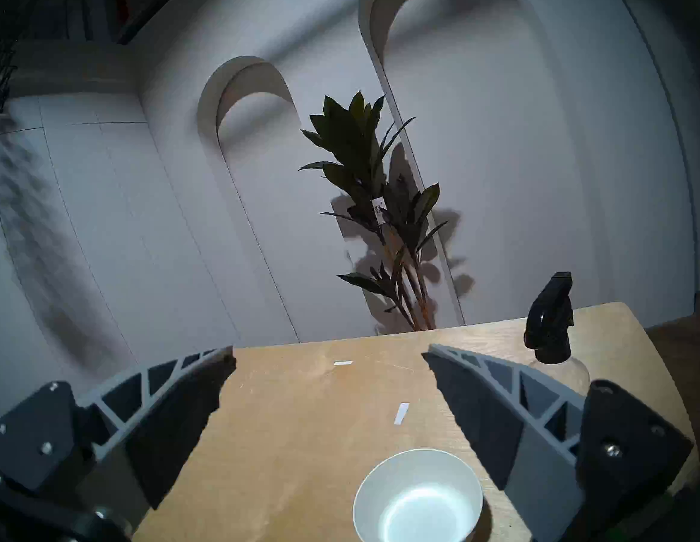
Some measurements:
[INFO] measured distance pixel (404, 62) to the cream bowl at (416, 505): 1.83 metres
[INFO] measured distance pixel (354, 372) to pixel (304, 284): 1.67 metres
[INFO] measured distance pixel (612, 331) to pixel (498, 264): 1.34 metres
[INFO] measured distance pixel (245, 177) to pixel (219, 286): 0.89 metres
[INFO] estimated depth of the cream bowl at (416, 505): 0.27 metres
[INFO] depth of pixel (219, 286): 2.28 metres
